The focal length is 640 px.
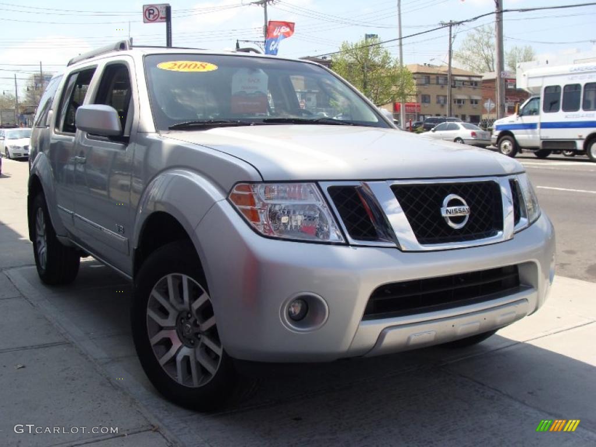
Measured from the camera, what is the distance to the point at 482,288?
3018mm

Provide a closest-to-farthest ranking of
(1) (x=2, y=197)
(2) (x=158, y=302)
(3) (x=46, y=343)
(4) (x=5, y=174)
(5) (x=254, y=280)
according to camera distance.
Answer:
(5) (x=254, y=280)
(2) (x=158, y=302)
(3) (x=46, y=343)
(1) (x=2, y=197)
(4) (x=5, y=174)

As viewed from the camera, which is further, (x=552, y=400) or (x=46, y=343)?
(x=46, y=343)

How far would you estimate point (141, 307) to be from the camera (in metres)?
3.29

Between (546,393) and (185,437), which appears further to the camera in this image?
(546,393)

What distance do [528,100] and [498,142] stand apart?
212 centimetres

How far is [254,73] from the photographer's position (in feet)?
14.1

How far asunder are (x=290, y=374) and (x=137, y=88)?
6.59 ft

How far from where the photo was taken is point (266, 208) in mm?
2641

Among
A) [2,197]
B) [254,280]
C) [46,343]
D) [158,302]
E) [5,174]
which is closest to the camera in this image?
[254,280]

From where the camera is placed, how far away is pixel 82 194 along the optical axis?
442cm

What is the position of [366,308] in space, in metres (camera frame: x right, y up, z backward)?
(0.29, -0.35, -2.67)

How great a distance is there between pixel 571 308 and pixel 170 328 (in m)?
3.37

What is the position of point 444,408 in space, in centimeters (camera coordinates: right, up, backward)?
(75, -95, -327)

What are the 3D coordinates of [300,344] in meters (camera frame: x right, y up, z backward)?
(0.01, -0.49, -2.59)

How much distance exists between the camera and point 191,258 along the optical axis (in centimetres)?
294

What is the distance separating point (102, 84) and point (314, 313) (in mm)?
2715

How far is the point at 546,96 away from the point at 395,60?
97.3 feet

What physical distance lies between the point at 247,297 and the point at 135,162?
4.60ft

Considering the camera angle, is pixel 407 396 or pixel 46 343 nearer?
pixel 407 396

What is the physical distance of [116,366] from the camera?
378 cm

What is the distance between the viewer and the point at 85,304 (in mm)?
5137

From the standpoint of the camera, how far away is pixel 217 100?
3.95 metres
